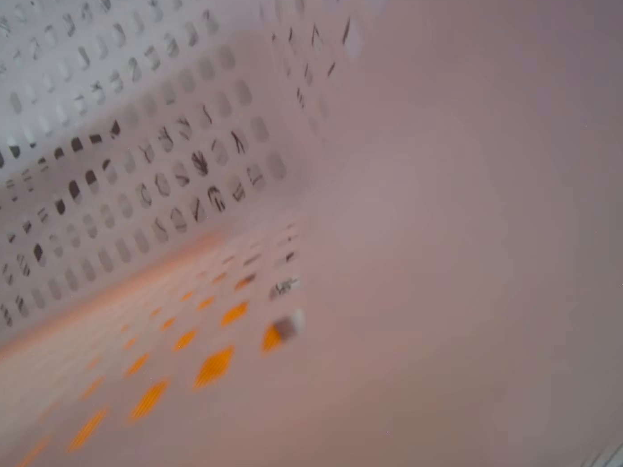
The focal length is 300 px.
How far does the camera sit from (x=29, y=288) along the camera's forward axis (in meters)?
0.131

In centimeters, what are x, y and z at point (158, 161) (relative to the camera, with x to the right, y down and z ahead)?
(-6.7, -2.9, 12.7)

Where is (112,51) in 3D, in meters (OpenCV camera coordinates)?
(-0.087, -0.074, 0.125)

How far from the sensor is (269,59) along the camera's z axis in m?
0.123

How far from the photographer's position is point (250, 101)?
12.4 cm

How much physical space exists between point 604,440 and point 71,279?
231 millimetres

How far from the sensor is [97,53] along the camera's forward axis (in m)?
0.125

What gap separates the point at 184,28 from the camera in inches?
4.87

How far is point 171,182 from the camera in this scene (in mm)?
127

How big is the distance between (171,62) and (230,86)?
0.028 m

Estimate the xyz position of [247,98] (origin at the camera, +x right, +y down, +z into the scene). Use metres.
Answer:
(-0.027, -0.052, 0.124)

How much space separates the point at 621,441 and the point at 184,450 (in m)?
0.163

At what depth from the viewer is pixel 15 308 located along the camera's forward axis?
130mm

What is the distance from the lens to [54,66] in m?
0.125

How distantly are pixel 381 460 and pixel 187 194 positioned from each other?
0.366 feet

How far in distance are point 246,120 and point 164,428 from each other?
0.343ft

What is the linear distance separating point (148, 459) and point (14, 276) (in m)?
0.133

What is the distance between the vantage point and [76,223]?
13.0 cm
